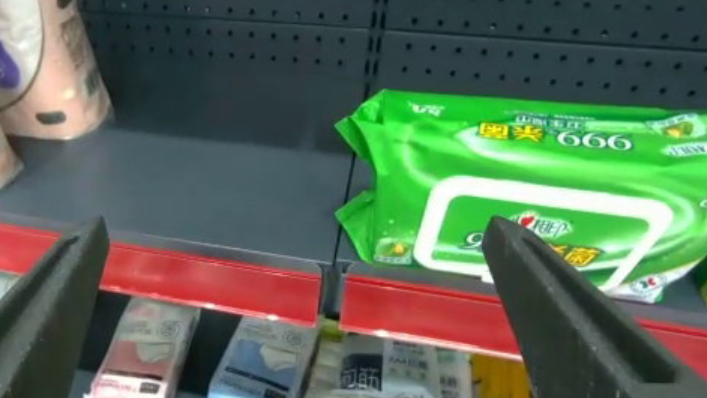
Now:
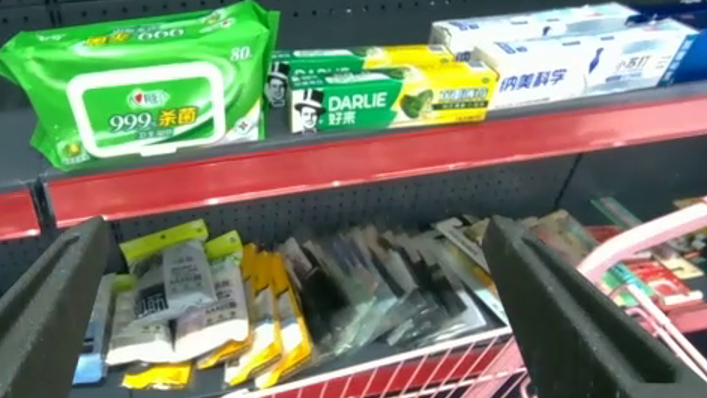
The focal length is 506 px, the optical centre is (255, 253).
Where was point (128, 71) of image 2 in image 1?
[532, 187]
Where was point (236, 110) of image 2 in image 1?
[655, 264]
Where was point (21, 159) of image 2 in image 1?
[317, 228]
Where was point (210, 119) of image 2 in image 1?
[611, 268]
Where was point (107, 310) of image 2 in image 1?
[308, 359]
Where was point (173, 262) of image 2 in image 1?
hidden
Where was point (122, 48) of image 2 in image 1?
[537, 155]
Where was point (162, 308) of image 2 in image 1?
[375, 388]
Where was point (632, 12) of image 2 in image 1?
out of view
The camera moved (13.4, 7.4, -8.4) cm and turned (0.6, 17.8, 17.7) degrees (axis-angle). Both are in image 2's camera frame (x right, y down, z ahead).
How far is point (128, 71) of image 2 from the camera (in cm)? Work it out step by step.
In image 1: (532, 187)
Lens distortion: small
Without the rotation = (532, 187) rotated by (-0.6, -17.8, -17.7) degrees = (326, 149)
Disparity in x = 326 - 128 = 198 px
Pixels from centre = 326 - 255 = 71 px
Depth = (focal length * move right - pixels from centre * move ahead) / disparity = (506 * 13.4 - 71 * (-8.4)) / 198 = (6780.4 - (-596.4)) / 198 = 7376.8 / 198 = 37.3 cm
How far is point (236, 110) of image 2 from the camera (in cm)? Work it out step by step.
In image 1: (655, 264)
Lens distortion: small
Without the rotation = (655, 264) rotated by (-0.6, -17.8, -17.7) degrees = (435, 186)
Disparity in x = 435 - 236 = 199 px
Pixels from centre = 435 - 255 = 180 px
Depth = (focal length * move right - pixels from centre * move ahead) / disparity = (506 * 13.4 - 180 * (-8.4)) / 199 = (6780.4 - (-1512)) / 199 = 8292.4 / 199 = 41.7 cm
